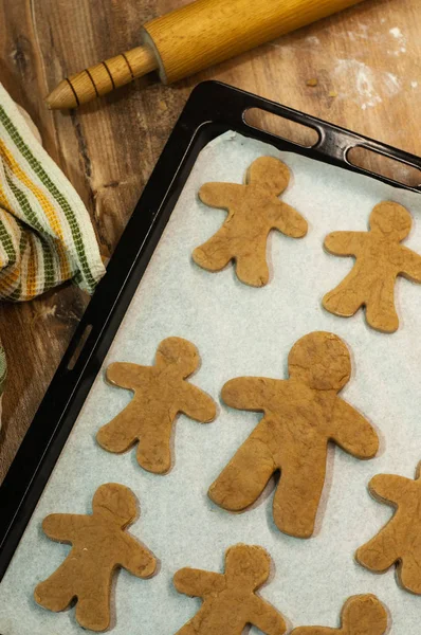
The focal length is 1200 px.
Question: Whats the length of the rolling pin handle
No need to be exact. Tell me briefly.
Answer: 4 in, roughly.

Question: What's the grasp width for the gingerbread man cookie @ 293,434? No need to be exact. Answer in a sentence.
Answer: It's about 4 in across.

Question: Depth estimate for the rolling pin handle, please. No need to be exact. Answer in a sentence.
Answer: I'd say 36 in.

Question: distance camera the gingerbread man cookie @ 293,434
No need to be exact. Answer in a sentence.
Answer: I'd say 32 in.

